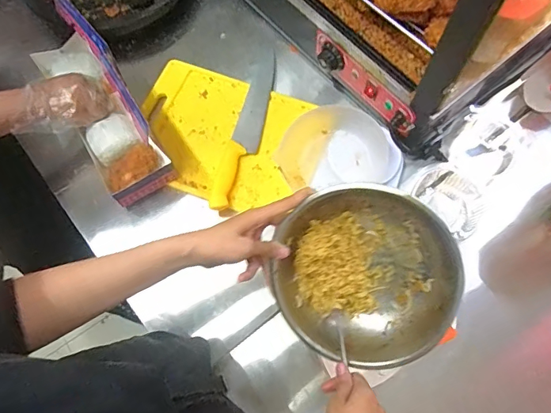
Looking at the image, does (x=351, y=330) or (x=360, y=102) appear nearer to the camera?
(x=351, y=330)

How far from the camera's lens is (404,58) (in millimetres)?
732

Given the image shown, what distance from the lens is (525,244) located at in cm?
81.1

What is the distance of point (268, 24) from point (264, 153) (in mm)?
318

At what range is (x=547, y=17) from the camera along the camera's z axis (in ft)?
2.343

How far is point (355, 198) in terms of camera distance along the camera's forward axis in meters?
0.561

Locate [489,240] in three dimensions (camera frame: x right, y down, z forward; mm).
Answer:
(445, 72, 923)

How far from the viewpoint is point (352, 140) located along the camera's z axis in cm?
76.2

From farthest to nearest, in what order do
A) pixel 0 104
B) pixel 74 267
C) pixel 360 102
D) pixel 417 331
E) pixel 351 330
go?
pixel 360 102
pixel 0 104
pixel 351 330
pixel 417 331
pixel 74 267

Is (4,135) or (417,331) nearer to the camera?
(417,331)

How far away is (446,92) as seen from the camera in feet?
2.103

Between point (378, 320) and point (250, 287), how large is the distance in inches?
13.28

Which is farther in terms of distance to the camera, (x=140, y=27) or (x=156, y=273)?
(x=140, y=27)

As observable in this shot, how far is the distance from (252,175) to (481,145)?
0.426 m

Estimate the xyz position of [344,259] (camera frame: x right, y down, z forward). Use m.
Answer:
(0.090, 0.069, 0.575)

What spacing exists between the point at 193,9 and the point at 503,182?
760mm

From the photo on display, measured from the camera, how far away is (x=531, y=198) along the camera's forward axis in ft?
3.176

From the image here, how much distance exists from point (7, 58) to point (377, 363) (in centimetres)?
102.7

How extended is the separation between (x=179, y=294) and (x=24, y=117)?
1.442ft

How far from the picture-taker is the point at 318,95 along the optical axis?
931 millimetres

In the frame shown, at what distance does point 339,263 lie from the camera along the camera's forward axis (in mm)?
575

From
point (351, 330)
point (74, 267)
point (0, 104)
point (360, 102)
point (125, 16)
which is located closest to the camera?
point (74, 267)

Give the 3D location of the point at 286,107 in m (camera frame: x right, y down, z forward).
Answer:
(0.020, -0.190, 0.848)
